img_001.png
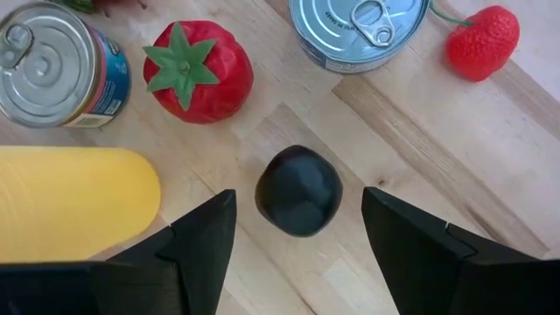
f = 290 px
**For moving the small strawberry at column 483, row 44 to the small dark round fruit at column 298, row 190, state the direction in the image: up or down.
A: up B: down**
B

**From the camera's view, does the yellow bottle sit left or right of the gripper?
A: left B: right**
A

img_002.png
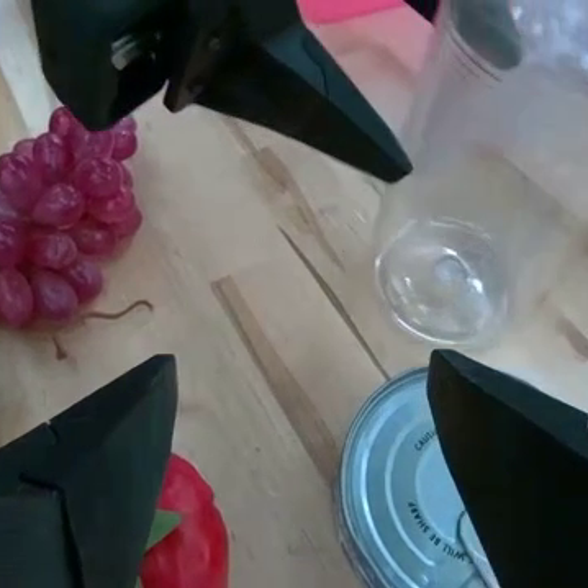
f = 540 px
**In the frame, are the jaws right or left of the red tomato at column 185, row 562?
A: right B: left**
A

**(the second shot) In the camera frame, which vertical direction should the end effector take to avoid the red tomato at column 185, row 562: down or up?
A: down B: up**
B

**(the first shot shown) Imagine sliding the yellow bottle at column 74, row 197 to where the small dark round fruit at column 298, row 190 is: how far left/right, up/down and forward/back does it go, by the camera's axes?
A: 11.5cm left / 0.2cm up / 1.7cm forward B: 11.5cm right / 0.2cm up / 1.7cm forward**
B

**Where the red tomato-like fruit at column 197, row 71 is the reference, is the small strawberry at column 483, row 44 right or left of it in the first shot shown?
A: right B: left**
A

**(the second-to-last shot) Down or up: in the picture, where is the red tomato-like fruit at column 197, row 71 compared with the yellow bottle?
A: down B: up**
B

